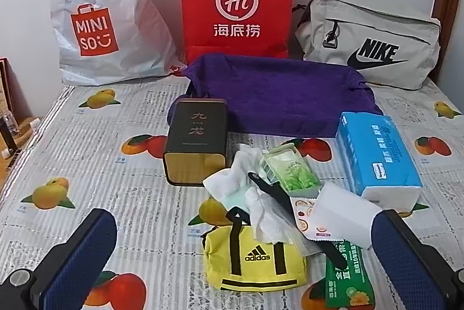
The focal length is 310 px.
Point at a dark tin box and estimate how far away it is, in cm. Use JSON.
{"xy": [196, 141], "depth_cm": 38.0}
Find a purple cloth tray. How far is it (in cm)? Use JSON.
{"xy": [280, 92], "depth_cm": 59.1}
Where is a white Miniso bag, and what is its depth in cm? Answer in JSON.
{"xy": [101, 13], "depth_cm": 47.5}
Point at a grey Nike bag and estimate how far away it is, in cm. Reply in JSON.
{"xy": [369, 50], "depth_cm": 61.5}
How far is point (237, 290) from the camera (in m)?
0.271
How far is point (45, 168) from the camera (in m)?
0.401
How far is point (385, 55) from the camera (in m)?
0.613
